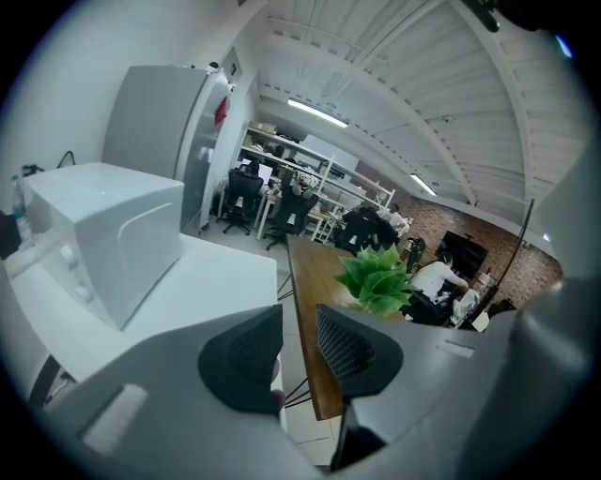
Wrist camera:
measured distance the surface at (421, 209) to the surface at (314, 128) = 405 cm
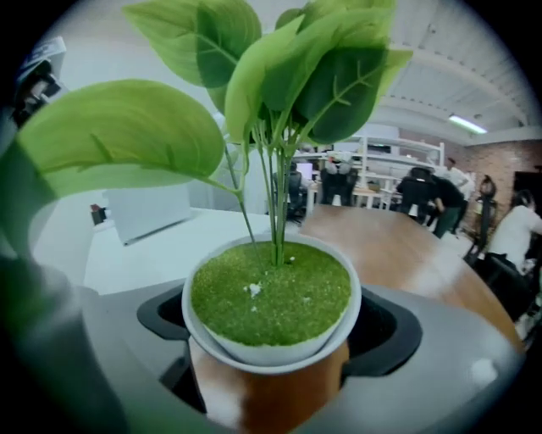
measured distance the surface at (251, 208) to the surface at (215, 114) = 143 cm
